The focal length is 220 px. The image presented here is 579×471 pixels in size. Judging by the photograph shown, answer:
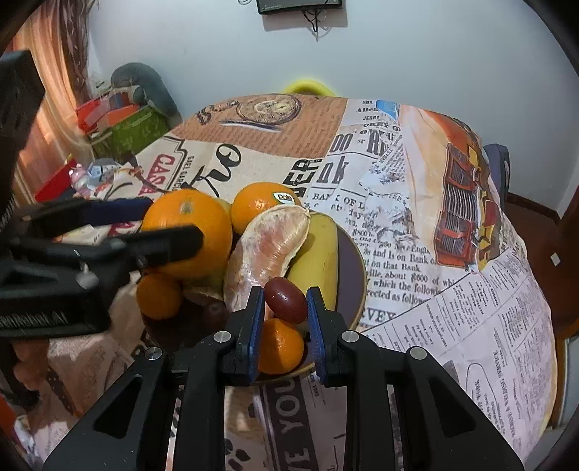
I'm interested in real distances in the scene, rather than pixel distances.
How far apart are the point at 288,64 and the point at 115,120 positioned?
1.06 m

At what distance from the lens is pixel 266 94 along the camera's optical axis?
463 millimetres

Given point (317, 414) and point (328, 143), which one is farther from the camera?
point (328, 143)

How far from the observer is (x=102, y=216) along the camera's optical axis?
11.7cm

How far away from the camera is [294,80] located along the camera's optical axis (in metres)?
0.99

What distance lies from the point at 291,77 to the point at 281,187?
3.605ft

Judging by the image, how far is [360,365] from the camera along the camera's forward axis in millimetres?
61

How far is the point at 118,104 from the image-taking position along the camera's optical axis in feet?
3.05

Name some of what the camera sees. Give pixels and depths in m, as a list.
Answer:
- peeled grapefruit [268, 246]: 0.159 m
- dark red grape [286, 299]: 0.114 m

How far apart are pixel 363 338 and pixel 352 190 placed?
0.693ft

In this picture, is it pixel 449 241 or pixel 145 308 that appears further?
pixel 449 241

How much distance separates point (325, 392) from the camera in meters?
0.12

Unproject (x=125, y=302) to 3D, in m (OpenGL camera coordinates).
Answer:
(-0.171, -0.070, -0.182)

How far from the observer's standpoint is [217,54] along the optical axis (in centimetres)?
92.5

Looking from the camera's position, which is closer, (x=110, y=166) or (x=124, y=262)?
(x=124, y=262)

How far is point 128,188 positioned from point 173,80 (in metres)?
1.30

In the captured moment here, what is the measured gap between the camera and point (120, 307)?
179 millimetres

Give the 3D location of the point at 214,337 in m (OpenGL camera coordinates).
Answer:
(-0.029, -0.039, -0.077)
